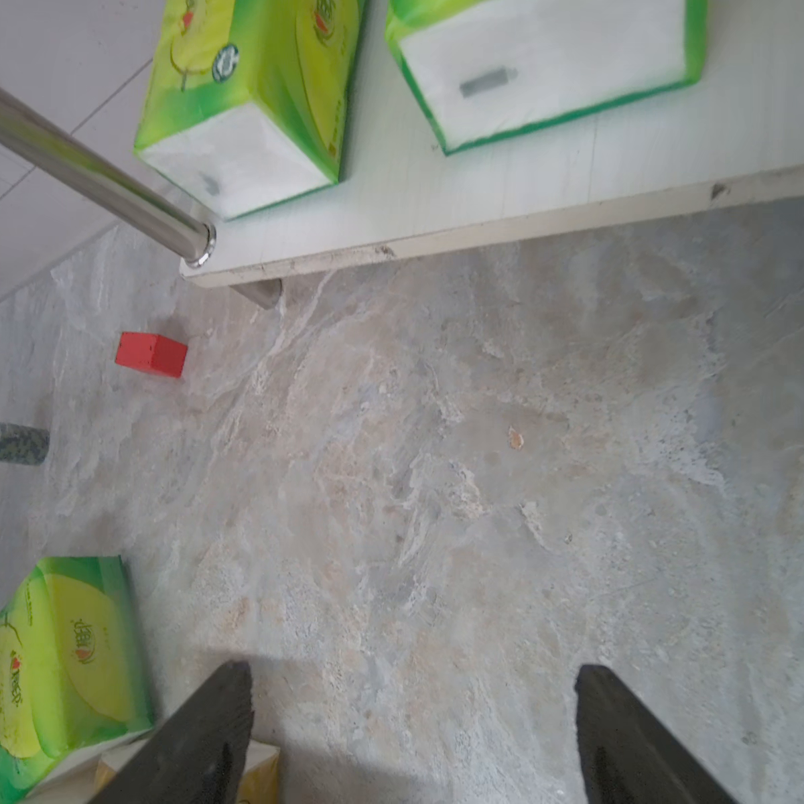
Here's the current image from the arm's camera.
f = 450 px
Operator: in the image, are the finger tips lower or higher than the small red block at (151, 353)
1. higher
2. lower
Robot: 2
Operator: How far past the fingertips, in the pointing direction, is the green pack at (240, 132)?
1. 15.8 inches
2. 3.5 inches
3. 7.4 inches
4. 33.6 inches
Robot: 3
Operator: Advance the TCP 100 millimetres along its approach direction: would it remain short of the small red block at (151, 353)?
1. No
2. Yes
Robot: 2
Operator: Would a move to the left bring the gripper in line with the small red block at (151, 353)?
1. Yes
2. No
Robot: 1
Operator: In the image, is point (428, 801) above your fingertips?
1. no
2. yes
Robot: 1
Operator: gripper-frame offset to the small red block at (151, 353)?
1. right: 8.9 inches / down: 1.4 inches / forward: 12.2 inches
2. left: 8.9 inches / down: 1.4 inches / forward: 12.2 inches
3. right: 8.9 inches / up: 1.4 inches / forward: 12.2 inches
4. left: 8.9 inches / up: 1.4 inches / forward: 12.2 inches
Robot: 2
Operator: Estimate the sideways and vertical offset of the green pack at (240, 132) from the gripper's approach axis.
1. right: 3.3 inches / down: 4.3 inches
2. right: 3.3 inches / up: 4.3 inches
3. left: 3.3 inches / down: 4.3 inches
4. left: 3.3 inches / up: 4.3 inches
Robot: 4
